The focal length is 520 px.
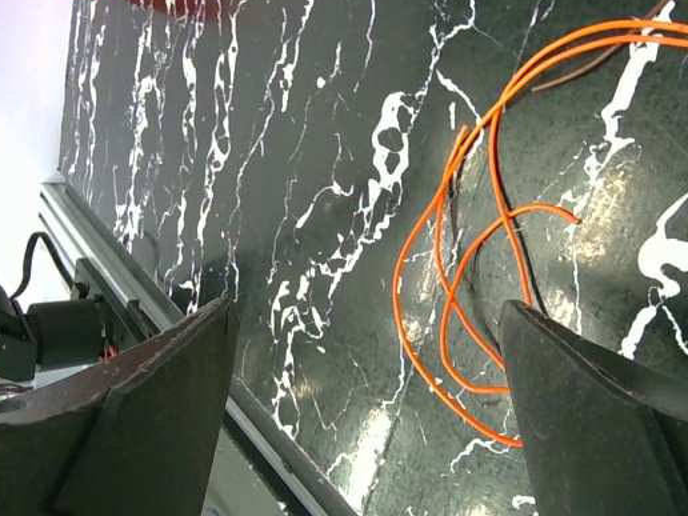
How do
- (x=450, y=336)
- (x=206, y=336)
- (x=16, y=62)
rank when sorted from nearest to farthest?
(x=206, y=336)
(x=450, y=336)
(x=16, y=62)

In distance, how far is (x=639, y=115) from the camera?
0.519ft

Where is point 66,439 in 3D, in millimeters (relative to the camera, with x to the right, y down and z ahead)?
(-36, 23, 69)

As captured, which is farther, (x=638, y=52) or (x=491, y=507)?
(x=491, y=507)

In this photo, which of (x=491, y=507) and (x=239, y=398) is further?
(x=239, y=398)

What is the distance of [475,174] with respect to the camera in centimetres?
20.5

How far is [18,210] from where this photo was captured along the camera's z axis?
719mm

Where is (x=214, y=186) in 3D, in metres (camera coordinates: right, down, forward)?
(-0.089, -0.050, 0.365)

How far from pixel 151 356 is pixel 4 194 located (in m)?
0.729

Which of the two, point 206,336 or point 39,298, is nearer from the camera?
point 206,336

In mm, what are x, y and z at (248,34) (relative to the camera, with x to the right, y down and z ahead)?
(-59, -140, 325)

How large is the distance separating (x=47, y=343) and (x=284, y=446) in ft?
0.866

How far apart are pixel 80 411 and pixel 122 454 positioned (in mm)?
13

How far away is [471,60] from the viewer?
204mm

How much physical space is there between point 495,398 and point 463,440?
0.086 feet

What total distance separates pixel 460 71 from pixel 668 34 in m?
0.077

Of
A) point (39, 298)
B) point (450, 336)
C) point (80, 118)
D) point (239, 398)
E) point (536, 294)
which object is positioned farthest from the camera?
point (39, 298)

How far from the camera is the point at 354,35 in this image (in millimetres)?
254

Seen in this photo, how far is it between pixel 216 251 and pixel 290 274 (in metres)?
0.086

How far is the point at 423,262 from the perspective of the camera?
22.8 centimetres

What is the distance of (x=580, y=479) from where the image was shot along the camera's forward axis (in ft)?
0.299

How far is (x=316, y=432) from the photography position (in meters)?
0.289

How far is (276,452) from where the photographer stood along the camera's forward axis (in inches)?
13.04
